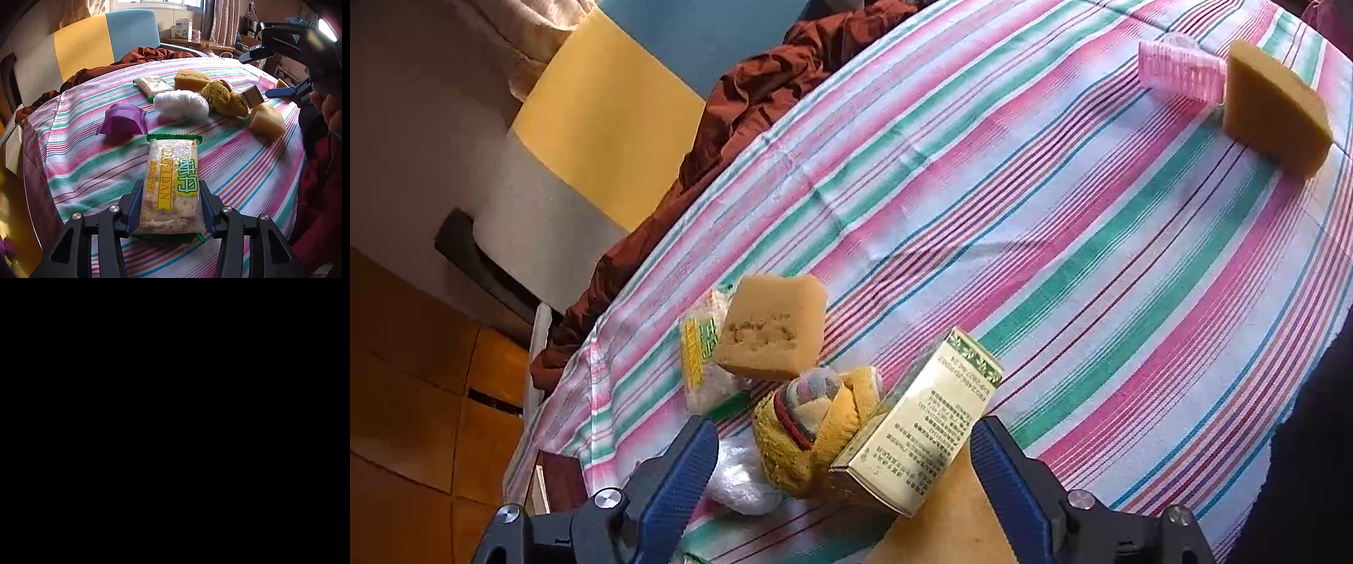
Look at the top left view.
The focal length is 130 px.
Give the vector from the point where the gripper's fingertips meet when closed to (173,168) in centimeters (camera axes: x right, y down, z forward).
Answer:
(0.3, -1.9, -2.1)

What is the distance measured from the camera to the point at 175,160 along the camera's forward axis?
0.11m

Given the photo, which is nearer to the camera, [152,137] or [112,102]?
[152,137]

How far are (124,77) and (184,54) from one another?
1.509ft

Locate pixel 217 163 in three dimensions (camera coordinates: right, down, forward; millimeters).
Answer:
(53, 16, 140)

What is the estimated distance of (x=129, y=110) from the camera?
154 mm

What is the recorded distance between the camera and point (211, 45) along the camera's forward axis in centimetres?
75.1

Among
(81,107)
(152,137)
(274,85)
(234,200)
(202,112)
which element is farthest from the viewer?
(274,85)

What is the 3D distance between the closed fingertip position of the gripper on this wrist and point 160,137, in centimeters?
5.0

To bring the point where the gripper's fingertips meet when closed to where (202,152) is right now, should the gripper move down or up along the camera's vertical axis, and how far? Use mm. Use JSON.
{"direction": "up", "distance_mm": 31}

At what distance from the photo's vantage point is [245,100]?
0.17 m

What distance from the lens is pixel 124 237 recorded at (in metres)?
0.06

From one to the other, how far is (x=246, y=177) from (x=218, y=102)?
0.373 feet

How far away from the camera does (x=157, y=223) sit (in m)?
0.08

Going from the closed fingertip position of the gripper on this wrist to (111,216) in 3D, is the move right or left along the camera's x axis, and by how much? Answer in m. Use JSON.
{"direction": "left", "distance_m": 0.036}

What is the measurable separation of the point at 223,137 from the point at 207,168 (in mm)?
57

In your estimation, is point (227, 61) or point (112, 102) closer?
point (112, 102)

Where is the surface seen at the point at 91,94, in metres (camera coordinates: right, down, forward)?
(-0.183, -0.129, 0.246)

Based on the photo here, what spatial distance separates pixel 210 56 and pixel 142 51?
27.87 inches

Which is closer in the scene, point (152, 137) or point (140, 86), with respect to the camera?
point (152, 137)

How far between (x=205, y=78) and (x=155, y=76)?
107 millimetres

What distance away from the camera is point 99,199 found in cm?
11.1

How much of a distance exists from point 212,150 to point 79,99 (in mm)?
298

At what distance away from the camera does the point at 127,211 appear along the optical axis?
0.240 ft

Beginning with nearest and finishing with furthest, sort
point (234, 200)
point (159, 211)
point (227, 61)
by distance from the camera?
point (159, 211) → point (234, 200) → point (227, 61)

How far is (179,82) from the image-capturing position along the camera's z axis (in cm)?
21.4

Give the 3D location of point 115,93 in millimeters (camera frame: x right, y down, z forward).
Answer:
(-114, -117, 241)
